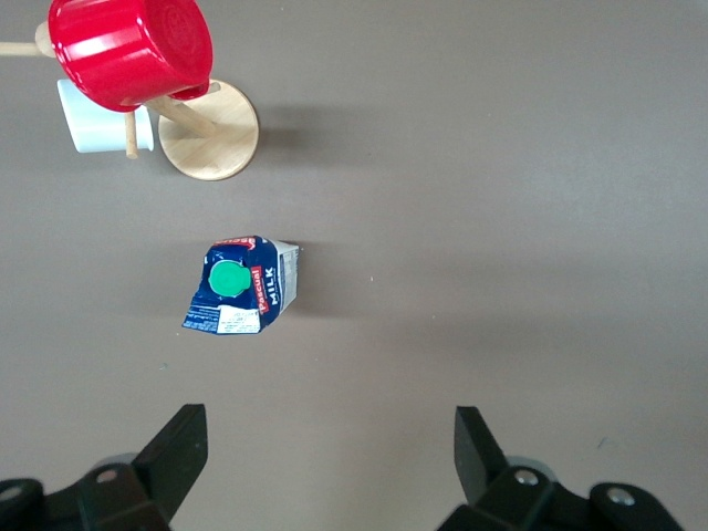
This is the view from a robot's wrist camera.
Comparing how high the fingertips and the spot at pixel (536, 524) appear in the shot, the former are higher.
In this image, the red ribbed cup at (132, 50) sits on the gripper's left.
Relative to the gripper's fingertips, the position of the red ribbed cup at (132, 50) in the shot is higher.
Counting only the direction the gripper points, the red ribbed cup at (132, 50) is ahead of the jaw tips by 108 mm.
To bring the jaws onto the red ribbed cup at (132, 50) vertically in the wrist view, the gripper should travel 186 mm up.
